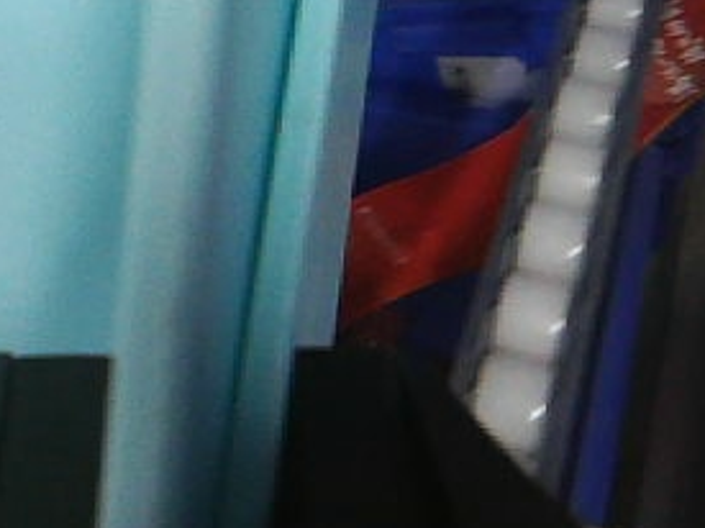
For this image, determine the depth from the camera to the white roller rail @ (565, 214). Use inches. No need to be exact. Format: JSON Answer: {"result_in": 19}
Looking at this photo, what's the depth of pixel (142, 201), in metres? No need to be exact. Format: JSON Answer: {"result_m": 0.10}
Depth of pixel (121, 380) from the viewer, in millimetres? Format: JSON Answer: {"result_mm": 100}
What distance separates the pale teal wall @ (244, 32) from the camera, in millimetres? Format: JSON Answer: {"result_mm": 105}
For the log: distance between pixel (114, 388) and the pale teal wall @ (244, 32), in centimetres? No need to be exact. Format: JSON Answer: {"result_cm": 3}
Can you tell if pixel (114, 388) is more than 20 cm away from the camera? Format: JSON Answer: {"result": false}
